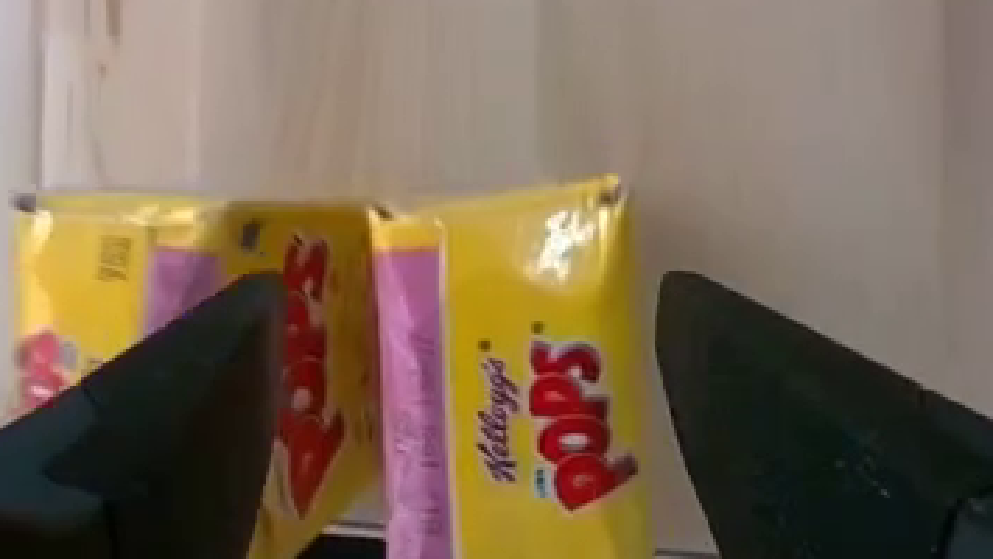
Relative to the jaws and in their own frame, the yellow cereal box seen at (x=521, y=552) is 1 cm right, 5 cm down and 1 cm forward.
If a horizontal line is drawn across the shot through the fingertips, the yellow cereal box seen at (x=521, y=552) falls below it.
